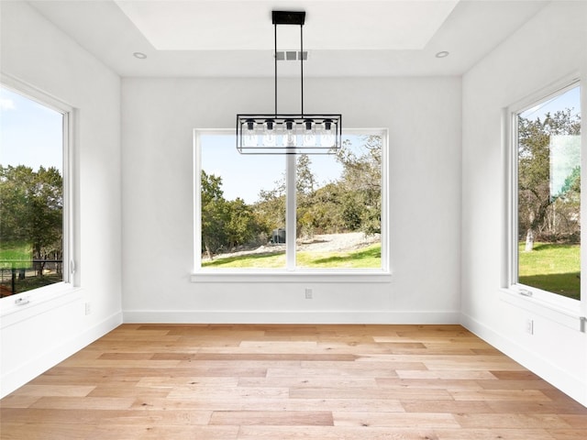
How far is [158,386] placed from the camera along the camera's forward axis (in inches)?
100.0

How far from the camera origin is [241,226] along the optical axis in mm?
4086

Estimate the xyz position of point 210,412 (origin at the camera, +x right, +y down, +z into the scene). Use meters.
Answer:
(-0.51, 1.18, 2.21)

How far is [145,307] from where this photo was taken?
3.96 metres

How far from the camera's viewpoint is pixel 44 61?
276 cm

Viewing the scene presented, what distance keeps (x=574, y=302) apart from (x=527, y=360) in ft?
2.09

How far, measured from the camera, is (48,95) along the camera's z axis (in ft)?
9.38

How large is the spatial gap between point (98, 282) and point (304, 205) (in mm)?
2255

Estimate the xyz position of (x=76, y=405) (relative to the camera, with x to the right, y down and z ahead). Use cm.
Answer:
(-138, 118, 229)

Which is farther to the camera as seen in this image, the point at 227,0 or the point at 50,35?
the point at 50,35

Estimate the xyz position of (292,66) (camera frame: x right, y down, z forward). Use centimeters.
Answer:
(-1, -153, 358)

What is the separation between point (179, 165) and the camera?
12.9 ft

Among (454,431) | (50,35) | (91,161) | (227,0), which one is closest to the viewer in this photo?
(454,431)

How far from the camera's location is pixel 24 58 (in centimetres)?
256

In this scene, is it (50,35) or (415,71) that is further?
(415,71)

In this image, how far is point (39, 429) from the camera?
204 centimetres

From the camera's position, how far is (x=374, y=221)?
4062 mm

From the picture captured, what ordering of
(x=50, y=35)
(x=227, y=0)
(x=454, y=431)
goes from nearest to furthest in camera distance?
(x=454, y=431), (x=227, y=0), (x=50, y=35)

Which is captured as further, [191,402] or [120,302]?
[120,302]

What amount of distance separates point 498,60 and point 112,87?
374 cm

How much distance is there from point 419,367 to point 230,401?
4.91ft

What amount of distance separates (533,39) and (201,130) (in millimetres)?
3134

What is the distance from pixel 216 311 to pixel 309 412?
6.60 ft
